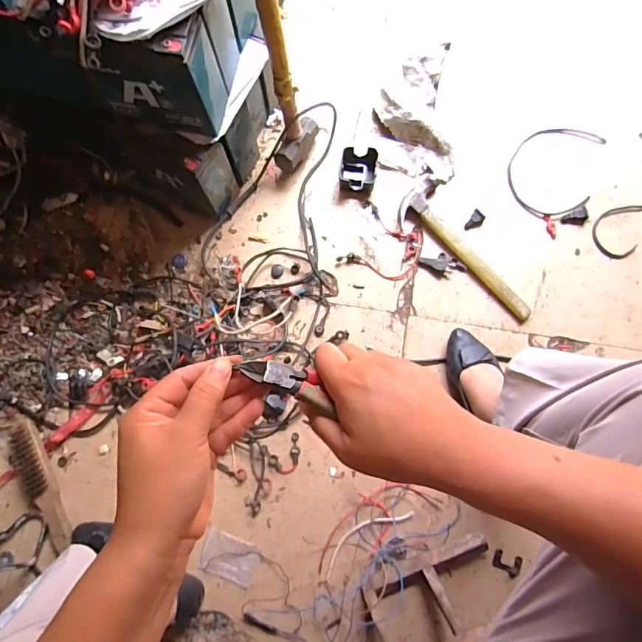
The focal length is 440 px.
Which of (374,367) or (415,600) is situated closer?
(374,367)

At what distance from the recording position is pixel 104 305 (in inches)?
32.29

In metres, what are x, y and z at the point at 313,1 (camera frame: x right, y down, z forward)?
(-0.016, -0.718, 0.980)

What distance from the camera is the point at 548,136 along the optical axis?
0.902m

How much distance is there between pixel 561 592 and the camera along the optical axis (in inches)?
14.05

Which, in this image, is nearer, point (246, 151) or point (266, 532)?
point (266, 532)

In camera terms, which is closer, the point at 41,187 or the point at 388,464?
the point at 388,464

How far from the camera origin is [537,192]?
34.25 inches

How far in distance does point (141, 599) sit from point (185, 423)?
0.104 m

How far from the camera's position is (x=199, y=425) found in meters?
0.285

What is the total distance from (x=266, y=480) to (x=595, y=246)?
2.484 feet

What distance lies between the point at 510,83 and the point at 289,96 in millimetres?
506

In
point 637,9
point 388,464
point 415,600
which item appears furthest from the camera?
point 637,9

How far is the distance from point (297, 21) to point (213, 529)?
105.2 centimetres

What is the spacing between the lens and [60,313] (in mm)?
819

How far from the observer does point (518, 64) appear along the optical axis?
37.52 inches

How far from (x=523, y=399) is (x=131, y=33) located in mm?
693

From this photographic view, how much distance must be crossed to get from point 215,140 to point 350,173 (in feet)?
0.910

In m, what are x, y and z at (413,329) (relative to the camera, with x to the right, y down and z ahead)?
(0.173, 0.016, 0.816)

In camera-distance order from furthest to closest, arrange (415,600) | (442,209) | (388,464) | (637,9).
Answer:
(637,9)
(442,209)
(415,600)
(388,464)

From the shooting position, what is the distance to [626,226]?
2.782ft

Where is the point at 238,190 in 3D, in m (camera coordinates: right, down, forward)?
(-0.164, -0.259, 0.869)

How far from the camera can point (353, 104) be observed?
924 mm
